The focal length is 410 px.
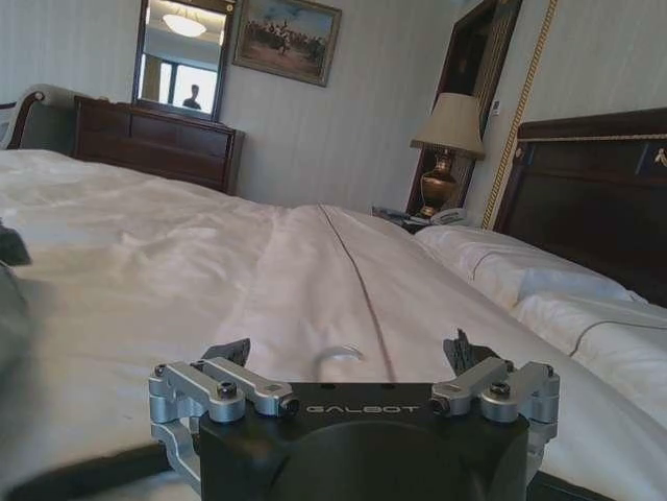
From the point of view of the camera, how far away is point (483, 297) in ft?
2.393

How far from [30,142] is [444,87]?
10.372ft

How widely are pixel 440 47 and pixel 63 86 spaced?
3.154m

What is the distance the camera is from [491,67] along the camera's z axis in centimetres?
250.3

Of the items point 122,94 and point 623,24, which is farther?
point 122,94

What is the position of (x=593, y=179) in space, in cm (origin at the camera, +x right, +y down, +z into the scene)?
(93.0, -25.8, 142.2)

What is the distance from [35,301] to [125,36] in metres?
3.529

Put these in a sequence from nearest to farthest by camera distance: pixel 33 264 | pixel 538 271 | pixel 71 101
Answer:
pixel 33 264 → pixel 538 271 → pixel 71 101

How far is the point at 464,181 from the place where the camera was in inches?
100.14

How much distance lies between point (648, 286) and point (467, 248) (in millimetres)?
522

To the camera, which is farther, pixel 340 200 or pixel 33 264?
pixel 340 200

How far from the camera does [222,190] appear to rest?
3.156 metres

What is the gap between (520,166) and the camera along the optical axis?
188.5 cm

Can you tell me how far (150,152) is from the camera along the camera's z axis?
3047 millimetres

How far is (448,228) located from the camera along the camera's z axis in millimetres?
1723

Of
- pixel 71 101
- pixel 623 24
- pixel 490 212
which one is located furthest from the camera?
pixel 71 101

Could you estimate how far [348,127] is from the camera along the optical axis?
3570mm

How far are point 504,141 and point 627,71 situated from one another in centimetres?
78.3

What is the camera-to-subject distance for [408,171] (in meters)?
3.699

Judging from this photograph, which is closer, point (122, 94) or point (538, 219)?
point (538, 219)

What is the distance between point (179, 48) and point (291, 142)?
115.5cm

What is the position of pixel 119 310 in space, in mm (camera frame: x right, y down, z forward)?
(-267, 74, 518)

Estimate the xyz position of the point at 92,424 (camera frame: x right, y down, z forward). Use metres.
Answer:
(-0.196, 0.142, 0.335)
